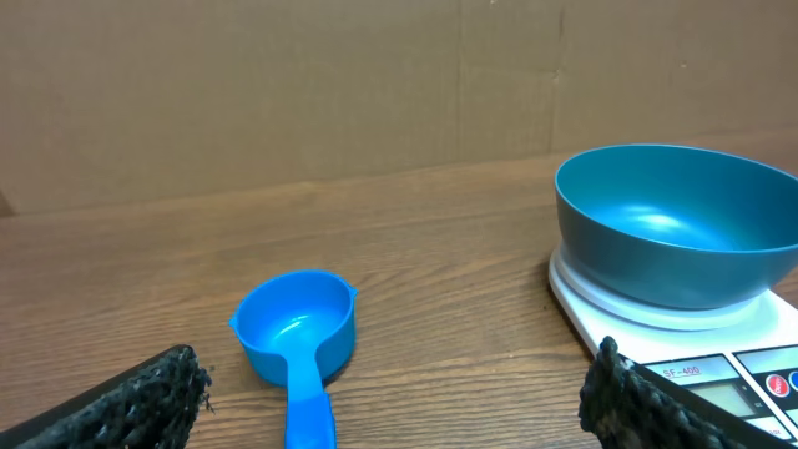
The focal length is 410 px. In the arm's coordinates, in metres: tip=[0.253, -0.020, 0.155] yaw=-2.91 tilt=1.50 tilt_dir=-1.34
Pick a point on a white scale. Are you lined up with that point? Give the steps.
White scale: pixel (721, 349)
Going straight down, the gripper lands: below the image
Gap right in the image ≈ 0.203 m
Gap up in the image ≈ 0.122 m
Image right, in the arm's axes = (cos(yaw), sin(yaw)) = (cos(-2.91), sin(-2.91)) = (-0.973, -0.230)
Image up, in the arm's axes = (-sin(yaw), cos(yaw)) = (0.230, -0.973)
Move = gap right · image right + gap up · image up = 0.203 · (-0.973, -0.230) + 0.122 · (0.230, -0.973) = (-0.169, -0.165) m
Goal = tip + move = (0.253, -0.020) + (-0.169, -0.165) = (0.084, -0.185) m
Distance to move = √((-0.169)² + (-0.165)²) = 0.236 m
Lined up (within 0.02 m)? 0.236 ≥ 0.02, so no
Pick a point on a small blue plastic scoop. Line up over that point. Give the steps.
Small blue plastic scoop: pixel (292, 323)
Going straight down, the gripper lands: below the image
Gap right in the image ≈ -0.097 m
Gap up in the image ≈ 0.180 m
Image right, in the arm's axes = (cos(yaw), sin(yaw)) = (cos(-2.91), sin(-2.91)) = (-0.973, -0.230)
Image up, in the arm's axes = (-sin(yaw), cos(yaw)) = (0.230, -0.973)
Move = gap right · image right + gap up · image up = -0.097 · (-0.973, -0.230) + 0.180 · (0.230, -0.973) = (0.136, -0.153) m
Goal = tip + move = (0.253, -0.020) + (0.136, -0.153) = (0.389, -0.173) m
Distance to move = √(0.136² + (-0.153)²) = 0.205 m
Lined up to begin with (within 0.02 m)? 0.205 ≥ 0.02, so no
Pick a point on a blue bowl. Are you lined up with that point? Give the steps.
Blue bowl: pixel (677, 213)
Going straight down, the gripper lands: below the image
Gap right in the image ≈ 0.239 m
Gap up in the image ≈ 0.246 m
Image right, in the arm's axes = (cos(yaw), sin(yaw)) = (cos(-2.91), sin(-2.91)) = (-0.973, -0.230)
Image up, in the arm's axes = (-sin(yaw), cos(yaw)) = (0.230, -0.973)
Move = gap right · image right + gap up · image up = 0.239 · (-0.973, -0.230) + 0.246 · (0.230, -0.973) = (-0.176, -0.294) m
Goal = tip + move = (0.253, -0.020) + (-0.176, -0.294) = (0.077, -0.314) m
Distance to move = √((-0.176)² + (-0.294)²) = 0.343 m
Lined up (within 0.02 m)? 0.343 ≥ 0.02, so no
